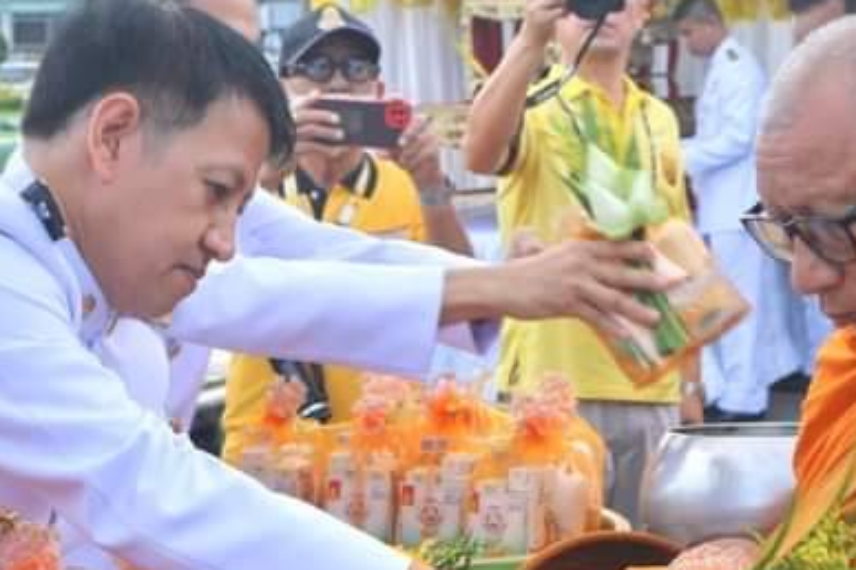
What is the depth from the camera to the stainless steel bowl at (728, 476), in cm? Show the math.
Edges: (643, 486), (795, 485)
Physical size across the view: about 17.5 cm
Apparent size = sqrt((795 - 643)^2 + (486 - 485)^2) = 152 px
Focal length: about 2360 px
Depth = focal length * physical size / apparent size = 2360 * 17.5 / 152 = 271.7 cm
